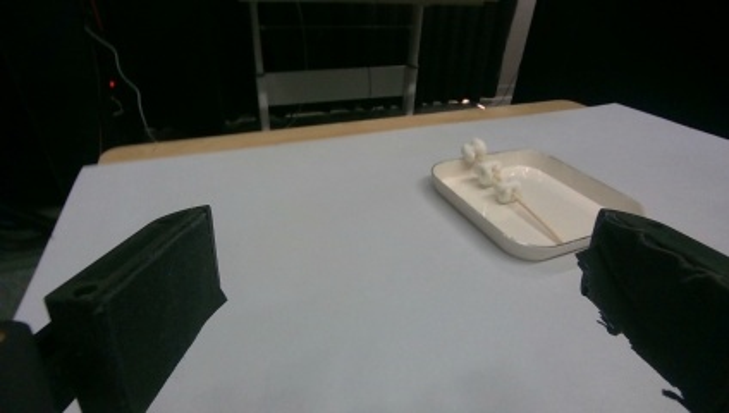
- Estimate the camera's range to the spot at pixel [398, 365].
- Roughly 20.7 cm
- Check whether the distance from the camera to the spot at pixel [539, 133] exceeds 70 cm. Yes or no?
- No
- Which is more close to camera, the spot at pixel [549, 257] or the spot at pixel [368, 140]?
- The spot at pixel [549, 257]
- Which is farther from the spot the photo was taken from, the spot at pixel [635, 152] or the spot at pixel [212, 357]?
- The spot at pixel [635, 152]
- i need the depth for the spot at pixel [289, 281]
- Roughly 25.9 cm
- I need the actual distance from the spot at pixel [368, 140] to the spot at pixel [539, 133], not the on-screen one.
- Roughly 24.3 cm
